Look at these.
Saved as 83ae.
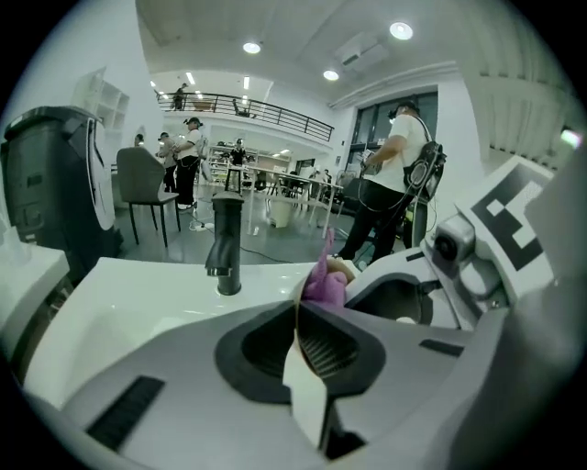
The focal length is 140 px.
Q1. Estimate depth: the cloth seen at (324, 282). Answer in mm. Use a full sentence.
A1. The cloth seen at (324, 282) has a depth from the camera of 136 mm.

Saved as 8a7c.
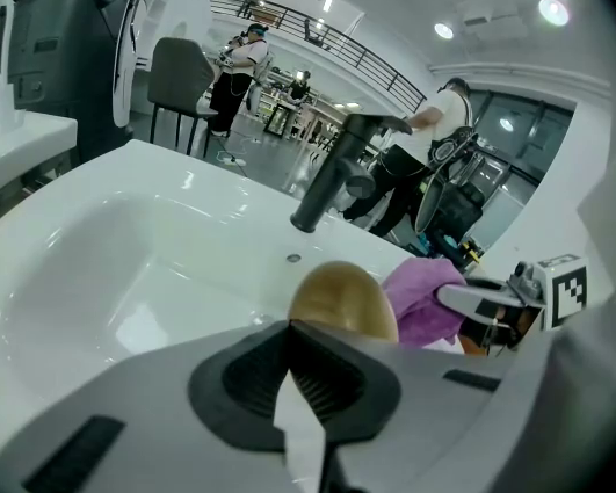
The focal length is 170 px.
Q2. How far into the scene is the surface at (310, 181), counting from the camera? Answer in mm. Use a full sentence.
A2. In camera coordinates, the surface at (310, 181) has a depth of 1938 mm.

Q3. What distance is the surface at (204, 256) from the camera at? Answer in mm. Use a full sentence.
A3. The range from the camera to the surface at (204, 256) is 210 mm.

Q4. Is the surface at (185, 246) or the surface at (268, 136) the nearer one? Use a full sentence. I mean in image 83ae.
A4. Between the surface at (185, 246) and the surface at (268, 136), the one that comes first in depth is the surface at (185, 246).

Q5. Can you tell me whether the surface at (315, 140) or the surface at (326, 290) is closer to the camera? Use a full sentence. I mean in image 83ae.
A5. Looking at the surface at (315, 140) and the surface at (326, 290), the camera sits closer to the surface at (326, 290).

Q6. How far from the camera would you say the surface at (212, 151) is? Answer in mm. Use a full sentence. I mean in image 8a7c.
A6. The camera is separated from the surface at (212, 151) by 1319 mm.

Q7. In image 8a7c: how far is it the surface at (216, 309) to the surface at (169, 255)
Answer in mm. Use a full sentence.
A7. The Euclidean distance from the surface at (216, 309) to the surface at (169, 255) measures 101 mm.

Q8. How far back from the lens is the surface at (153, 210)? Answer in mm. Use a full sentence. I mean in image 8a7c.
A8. From the look of it, the surface at (153, 210) is 162 mm from the camera.

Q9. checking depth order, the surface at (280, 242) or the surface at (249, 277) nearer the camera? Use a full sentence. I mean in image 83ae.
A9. Between the surface at (280, 242) and the surface at (249, 277), the one closer to the camera is the surface at (249, 277).

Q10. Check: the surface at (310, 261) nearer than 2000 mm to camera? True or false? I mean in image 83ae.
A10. true

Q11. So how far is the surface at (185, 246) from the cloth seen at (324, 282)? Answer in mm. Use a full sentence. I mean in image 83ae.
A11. The segment joining the surface at (185, 246) and the cloth seen at (324, 282) has a length of 1301 mm.

